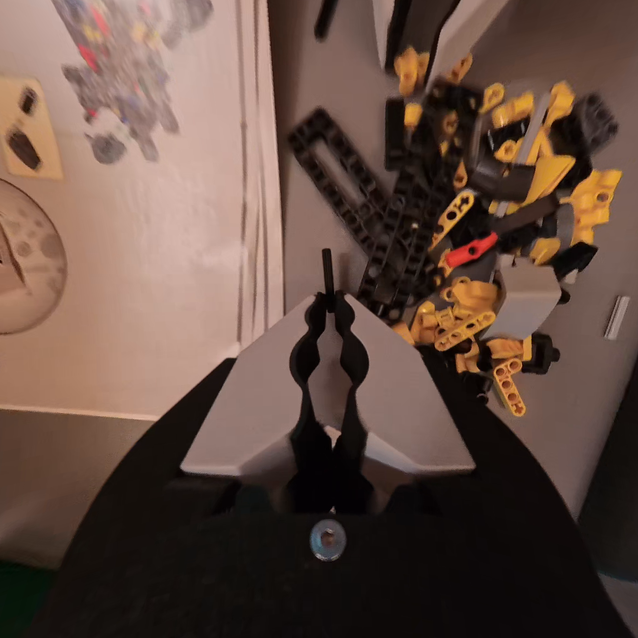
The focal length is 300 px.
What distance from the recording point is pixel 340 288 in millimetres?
163

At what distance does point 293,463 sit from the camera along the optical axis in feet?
0.224

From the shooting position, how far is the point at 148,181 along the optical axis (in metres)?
0.159

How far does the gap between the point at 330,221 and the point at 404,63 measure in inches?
3.00

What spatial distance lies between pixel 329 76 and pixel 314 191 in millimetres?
54

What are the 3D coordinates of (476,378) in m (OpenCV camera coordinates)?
(0.087, 0.033, 0.158)

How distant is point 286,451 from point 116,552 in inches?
1.31

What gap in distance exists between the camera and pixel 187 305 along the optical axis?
16.8cm

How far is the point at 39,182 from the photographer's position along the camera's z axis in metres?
0.164

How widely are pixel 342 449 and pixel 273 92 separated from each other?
0.190m

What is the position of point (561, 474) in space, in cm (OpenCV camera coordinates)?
(14.3, 9.2, 16.5)

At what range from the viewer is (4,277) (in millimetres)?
173

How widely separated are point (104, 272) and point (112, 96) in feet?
0.273

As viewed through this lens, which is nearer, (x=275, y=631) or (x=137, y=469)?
(x=275, y=631)

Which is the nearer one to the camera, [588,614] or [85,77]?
[588,614]

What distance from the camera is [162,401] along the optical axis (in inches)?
6.95

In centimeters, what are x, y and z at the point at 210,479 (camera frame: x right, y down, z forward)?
(-2.3, 3.4, 6.3)

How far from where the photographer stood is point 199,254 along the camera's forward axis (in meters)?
0.164

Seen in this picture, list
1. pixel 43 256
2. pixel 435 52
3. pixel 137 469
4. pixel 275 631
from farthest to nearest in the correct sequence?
pixel 43 256
pixel 435 52
pixel 137 469
pixel 275 631

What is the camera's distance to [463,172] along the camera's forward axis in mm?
144

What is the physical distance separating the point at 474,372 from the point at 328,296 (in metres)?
0.089

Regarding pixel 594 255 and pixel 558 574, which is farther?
pixel 594 255

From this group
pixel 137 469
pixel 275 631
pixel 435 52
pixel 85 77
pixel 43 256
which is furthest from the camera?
pixel 43 256
